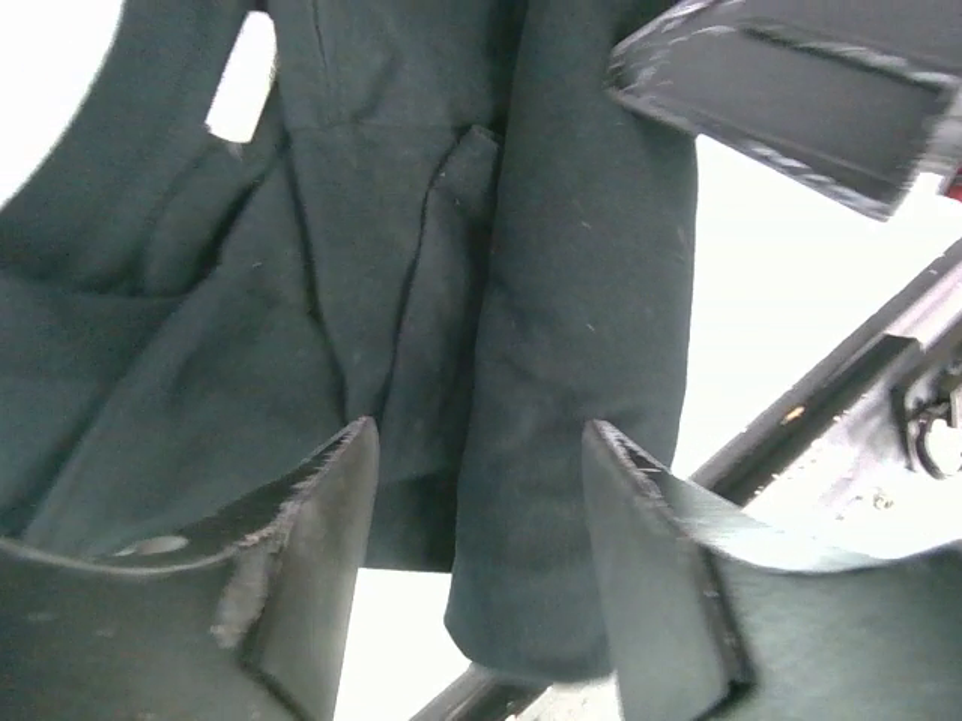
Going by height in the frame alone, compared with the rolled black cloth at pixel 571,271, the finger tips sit lower.
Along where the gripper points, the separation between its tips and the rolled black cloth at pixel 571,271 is 4.2 cm.
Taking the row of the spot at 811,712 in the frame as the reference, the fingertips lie above it.
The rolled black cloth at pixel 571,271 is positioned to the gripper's right.
